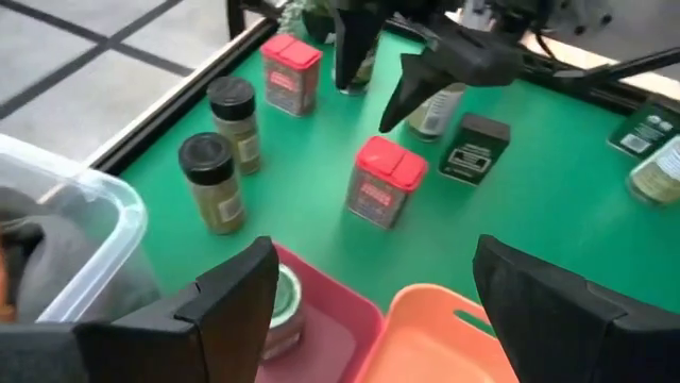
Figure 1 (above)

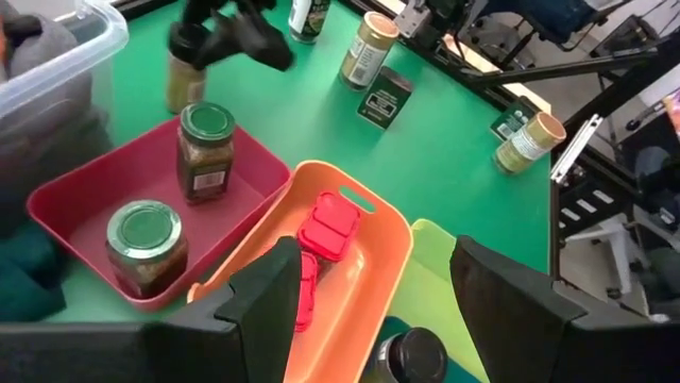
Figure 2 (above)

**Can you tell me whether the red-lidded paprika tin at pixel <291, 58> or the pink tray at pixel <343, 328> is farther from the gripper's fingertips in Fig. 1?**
red-lidded paprika tin

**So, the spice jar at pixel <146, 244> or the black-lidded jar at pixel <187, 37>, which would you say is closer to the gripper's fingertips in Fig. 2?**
spice jar

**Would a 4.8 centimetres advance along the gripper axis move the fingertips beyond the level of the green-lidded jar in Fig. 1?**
No

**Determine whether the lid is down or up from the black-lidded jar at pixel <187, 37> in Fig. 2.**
down

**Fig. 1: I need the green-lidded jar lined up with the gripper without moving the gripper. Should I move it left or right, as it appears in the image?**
right

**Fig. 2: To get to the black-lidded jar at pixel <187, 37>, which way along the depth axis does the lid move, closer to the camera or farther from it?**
farther

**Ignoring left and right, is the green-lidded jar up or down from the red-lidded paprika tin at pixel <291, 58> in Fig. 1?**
down

